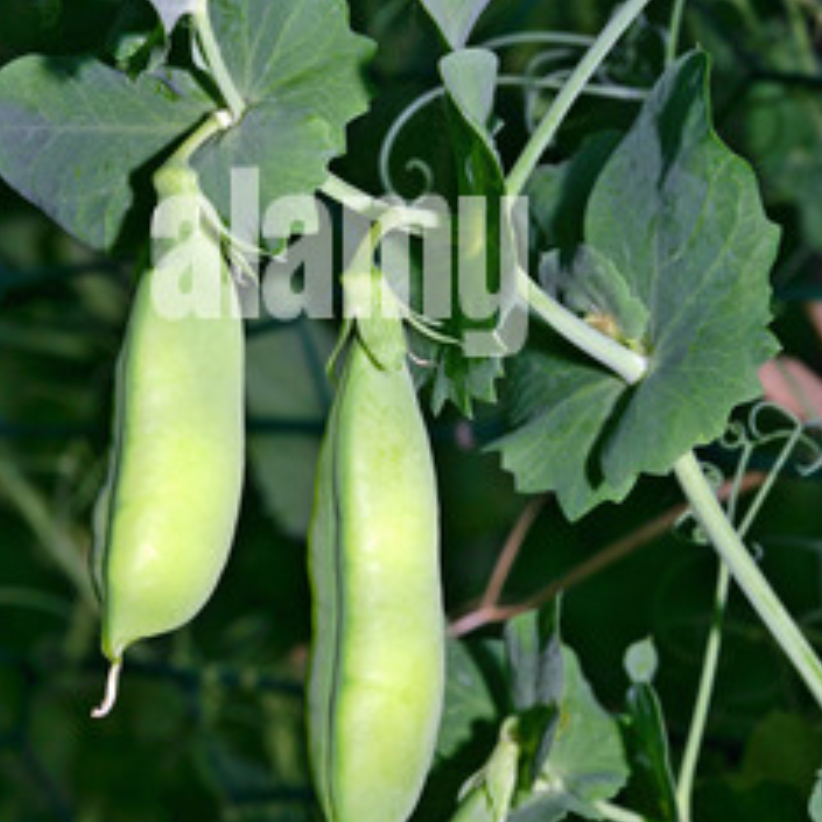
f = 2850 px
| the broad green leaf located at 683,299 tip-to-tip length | 6cm. |
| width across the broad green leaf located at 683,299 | 3cm. |
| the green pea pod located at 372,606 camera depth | 32cm. |
